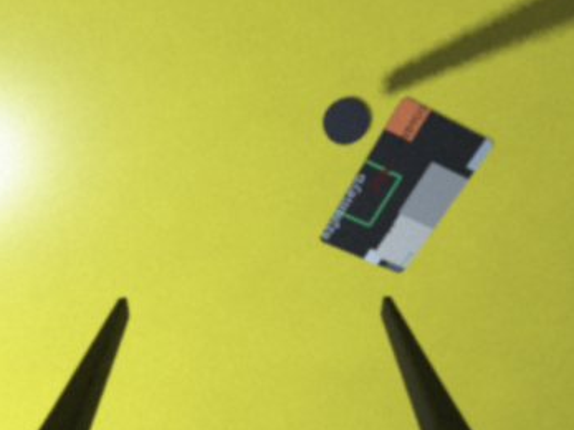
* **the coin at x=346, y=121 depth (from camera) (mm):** 244
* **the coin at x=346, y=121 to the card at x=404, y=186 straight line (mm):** 47
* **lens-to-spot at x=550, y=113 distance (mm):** 250
